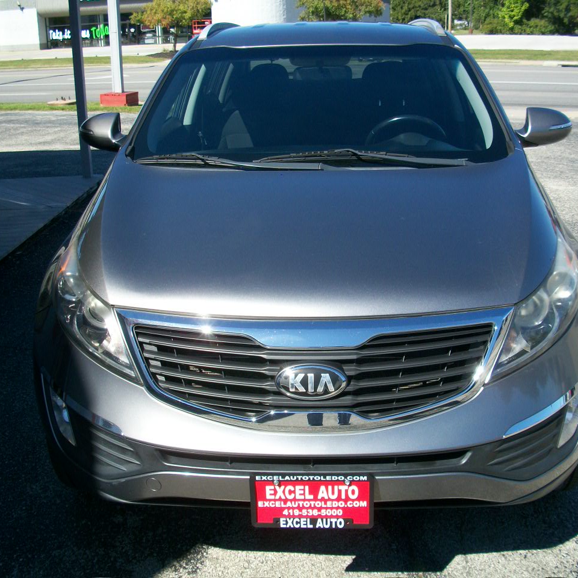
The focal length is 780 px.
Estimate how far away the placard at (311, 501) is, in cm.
199.4
